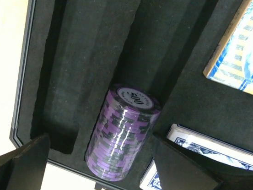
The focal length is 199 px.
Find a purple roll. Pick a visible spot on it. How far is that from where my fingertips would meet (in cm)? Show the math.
Where the fingertips would meet: pixel (100, 138), depth ≈ 14.6 cm
Purple roll: pixel (123, 132), depth ≈ 13.3 cm
Forward = object depth − fingertip depth = 13.3 − 14.6 = -1.3 cm
Right of the fingertips ≈ 1.6 cm
Down from the fingertips ≈ -0.7 cm
Distance = √(forward² + right² + down²) = √((-1.3)² + 1.6² + (-0.7)²) = 2.2 cm
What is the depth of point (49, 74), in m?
0.166
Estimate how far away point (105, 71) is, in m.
0.136
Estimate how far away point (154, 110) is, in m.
0.134
